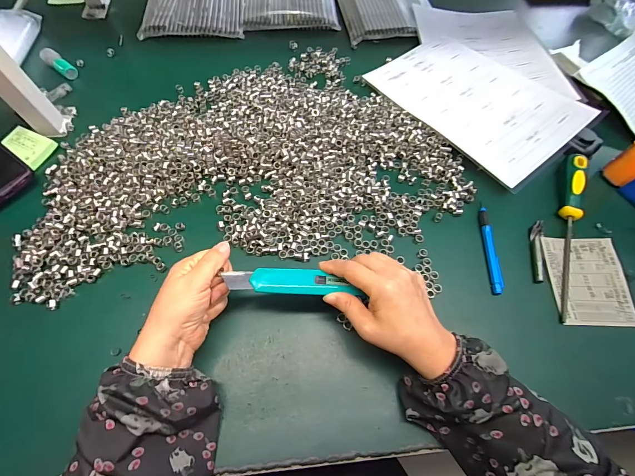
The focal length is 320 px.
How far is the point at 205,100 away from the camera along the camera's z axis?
19.98 inches

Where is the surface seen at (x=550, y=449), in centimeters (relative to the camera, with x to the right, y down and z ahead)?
(18.6, 16.9, 25.4)

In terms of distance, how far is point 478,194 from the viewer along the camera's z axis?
0.440 meters

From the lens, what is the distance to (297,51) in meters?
0.575

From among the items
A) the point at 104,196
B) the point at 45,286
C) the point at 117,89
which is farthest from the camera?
the point at 117,89

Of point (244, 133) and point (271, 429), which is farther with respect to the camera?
point (244, 133)

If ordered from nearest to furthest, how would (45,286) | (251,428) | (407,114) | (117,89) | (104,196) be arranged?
(251,428)
(45,286)
(104,196)
(407,114)
(117,89)

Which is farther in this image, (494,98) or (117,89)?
(117,89)

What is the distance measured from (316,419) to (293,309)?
0.113 meters

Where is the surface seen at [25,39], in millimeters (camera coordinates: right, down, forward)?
(-501, -340, 543)

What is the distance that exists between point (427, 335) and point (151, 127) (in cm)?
45.8

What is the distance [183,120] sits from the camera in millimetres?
474

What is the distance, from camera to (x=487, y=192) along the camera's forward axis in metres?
0.438

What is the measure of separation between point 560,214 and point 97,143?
65.1cm

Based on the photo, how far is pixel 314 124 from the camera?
1.522 feet

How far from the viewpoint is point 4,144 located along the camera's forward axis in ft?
1.444

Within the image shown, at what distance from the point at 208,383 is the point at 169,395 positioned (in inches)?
1.54

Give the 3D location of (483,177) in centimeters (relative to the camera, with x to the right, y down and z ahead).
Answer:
(23.5, -8.6, 44.8)

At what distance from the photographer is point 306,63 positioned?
1.833ft

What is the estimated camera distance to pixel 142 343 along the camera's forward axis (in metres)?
0.269

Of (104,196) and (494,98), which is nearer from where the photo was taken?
(104,196)

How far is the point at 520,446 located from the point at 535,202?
315 mm

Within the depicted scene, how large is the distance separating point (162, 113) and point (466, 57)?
0.526 m
